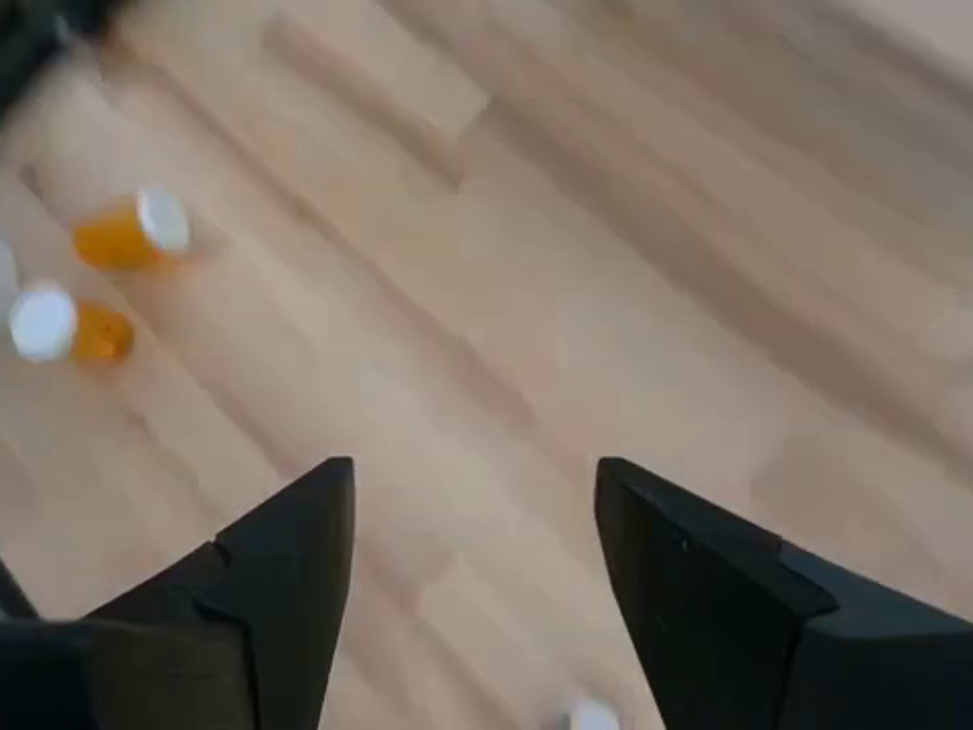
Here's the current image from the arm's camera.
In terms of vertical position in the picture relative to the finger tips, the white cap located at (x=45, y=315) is further up.
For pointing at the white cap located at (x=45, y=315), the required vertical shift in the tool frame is down.
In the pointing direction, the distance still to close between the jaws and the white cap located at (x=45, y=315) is 0.296 m.
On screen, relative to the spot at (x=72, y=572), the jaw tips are higher.
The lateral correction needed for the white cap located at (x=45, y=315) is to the left.
